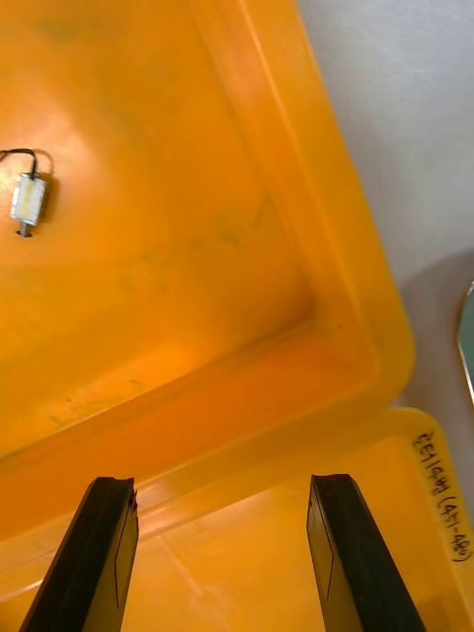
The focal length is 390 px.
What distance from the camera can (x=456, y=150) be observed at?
0.627 feet

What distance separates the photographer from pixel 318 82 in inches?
4.59

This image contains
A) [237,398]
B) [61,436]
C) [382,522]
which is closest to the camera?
[237,398]

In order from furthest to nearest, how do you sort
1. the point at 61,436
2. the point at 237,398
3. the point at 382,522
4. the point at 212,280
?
the point at 382,522 > the point at 61,436 > the point at 212,280 > the point at 237,398

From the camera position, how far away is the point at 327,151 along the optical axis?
0.123m

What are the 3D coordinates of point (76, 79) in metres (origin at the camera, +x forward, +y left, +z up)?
(0.166, 0.065, 0.098)

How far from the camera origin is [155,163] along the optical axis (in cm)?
18.0

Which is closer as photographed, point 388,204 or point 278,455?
point 278,455

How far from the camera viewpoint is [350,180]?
126mm

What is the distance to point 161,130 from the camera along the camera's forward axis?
17.6cm

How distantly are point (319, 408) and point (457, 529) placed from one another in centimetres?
10.3

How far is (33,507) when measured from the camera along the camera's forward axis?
0.178 metres

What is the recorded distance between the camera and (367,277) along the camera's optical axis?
0.138 meters

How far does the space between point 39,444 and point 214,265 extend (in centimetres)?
14.8

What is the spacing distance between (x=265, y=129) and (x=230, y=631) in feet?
1.133

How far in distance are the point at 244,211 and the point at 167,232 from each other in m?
0.039

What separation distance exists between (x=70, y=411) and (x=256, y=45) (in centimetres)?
19.9

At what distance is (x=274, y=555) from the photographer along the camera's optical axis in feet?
0.879

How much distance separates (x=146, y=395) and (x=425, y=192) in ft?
0.604

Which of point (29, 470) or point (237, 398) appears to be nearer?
point (237, 398)

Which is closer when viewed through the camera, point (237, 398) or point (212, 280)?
point (237, 398)

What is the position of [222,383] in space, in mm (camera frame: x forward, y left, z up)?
(199, 2, -39)

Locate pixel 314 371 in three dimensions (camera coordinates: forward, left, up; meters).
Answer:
(0.173, -0.039, -0.029)
